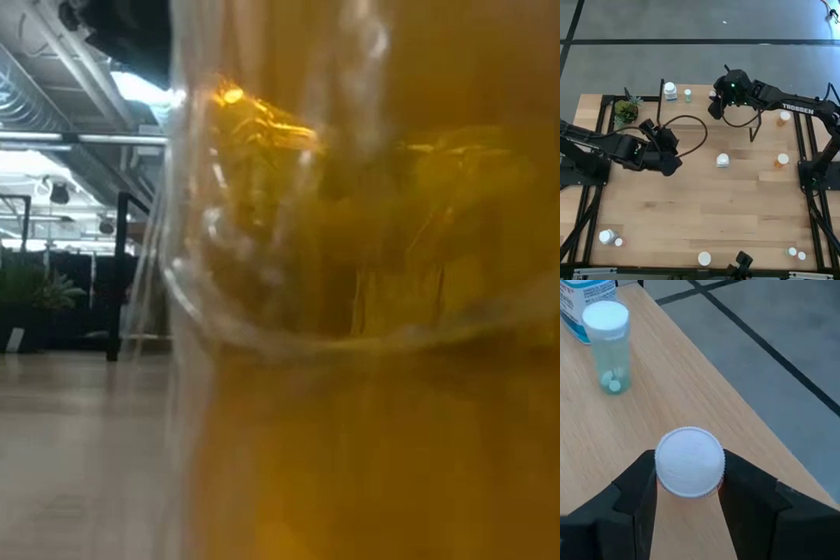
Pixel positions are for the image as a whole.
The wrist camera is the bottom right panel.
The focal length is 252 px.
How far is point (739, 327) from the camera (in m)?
1.827
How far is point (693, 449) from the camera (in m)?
0.093
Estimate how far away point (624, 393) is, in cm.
18.8
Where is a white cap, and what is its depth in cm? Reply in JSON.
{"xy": [689, 460], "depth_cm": 9.2}
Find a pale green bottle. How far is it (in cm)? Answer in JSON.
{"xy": [609, 354], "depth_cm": 15.2}
